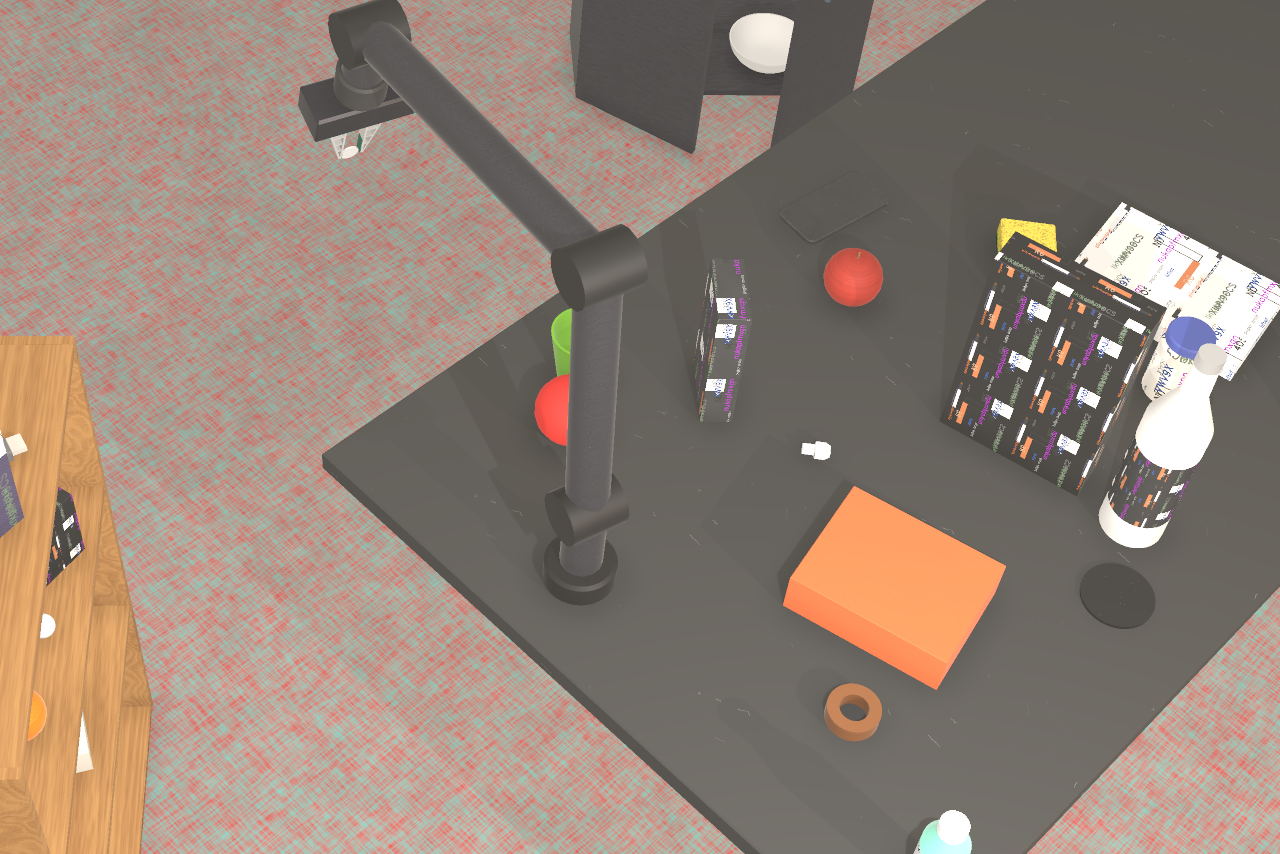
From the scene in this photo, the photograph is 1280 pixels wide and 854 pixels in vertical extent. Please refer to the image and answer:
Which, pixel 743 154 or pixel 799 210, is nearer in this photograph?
pixel 799 210

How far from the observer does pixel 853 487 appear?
86.31 inches

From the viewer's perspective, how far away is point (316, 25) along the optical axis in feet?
13.232

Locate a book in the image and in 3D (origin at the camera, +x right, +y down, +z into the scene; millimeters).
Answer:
(1185, 280), at (696, -187, 2482)

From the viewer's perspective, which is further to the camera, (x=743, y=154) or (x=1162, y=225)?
(x=743, y=154)

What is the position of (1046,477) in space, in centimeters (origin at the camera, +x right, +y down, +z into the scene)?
(47.9, 5.9, 229.2)

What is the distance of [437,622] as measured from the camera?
3163mm

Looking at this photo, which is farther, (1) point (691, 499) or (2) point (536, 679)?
(2) point (536, 679)

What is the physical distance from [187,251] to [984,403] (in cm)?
185.4

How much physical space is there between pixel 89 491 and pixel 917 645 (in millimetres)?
1136

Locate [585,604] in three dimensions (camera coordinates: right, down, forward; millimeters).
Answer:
(-60, 194, 2125)

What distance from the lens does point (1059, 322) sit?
211.9 cm

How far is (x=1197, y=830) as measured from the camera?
3.049 metres

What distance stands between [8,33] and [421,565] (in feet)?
5.073

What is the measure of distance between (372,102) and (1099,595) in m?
0.981

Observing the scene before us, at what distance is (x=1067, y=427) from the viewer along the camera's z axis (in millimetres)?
2217

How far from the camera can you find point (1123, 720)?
6.888ft

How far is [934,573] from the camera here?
2128 millimetres
